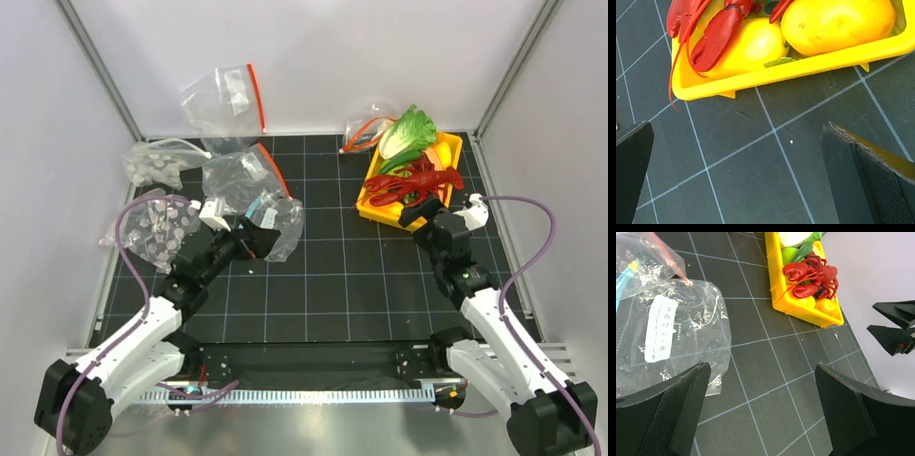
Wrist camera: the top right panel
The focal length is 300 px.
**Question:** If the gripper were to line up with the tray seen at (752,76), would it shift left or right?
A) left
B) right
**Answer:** B)

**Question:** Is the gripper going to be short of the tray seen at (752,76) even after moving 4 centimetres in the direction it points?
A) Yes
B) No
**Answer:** A)

